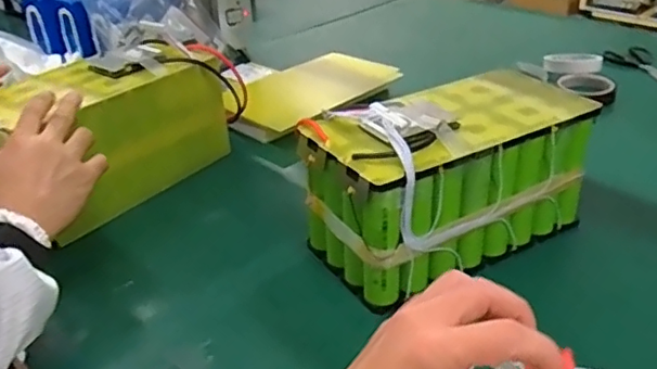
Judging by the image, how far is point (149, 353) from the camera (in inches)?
21.78

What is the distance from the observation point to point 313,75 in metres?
1.034

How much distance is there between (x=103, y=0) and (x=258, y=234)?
0.617m

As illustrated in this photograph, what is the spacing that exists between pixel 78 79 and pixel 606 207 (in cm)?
64.0

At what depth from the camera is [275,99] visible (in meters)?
1.029

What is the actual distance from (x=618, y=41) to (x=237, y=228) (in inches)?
38.70

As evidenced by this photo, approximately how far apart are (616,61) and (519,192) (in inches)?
22.72

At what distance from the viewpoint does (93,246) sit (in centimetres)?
70.7

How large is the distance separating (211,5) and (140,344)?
0.767 meters

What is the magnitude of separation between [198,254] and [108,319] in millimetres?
115

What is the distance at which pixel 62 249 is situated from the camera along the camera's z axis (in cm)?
69.8

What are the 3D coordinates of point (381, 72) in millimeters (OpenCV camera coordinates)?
(87, -185, 1034)

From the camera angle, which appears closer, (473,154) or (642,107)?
(473,154)

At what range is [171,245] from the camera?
69.3 cm

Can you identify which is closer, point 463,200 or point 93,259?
point 463,200

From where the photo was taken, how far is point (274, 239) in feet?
2.285

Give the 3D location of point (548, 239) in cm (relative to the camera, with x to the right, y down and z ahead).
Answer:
(23.6, 5.9, 67.6)

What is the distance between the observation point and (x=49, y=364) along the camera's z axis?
548 millimetres

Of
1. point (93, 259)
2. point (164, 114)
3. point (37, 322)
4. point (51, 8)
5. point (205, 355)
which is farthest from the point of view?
point (51, 8)

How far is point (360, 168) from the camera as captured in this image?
53.3 centimetres

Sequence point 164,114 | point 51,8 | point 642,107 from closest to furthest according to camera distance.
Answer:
point 164,114, point 642,107, point 51,8

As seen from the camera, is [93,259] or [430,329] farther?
[93,259]

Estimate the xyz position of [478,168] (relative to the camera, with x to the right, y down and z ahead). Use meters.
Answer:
(0.136, -0.014, 0.569)
